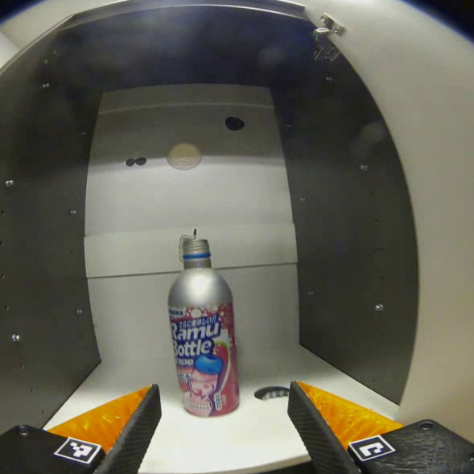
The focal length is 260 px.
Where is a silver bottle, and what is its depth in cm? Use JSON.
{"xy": [201, 336], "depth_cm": 21.8}
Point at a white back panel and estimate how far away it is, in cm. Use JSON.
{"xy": [188, 193], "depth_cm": 39.6}
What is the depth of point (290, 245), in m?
0.422
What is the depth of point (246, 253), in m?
0.411
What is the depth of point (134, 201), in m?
0.379
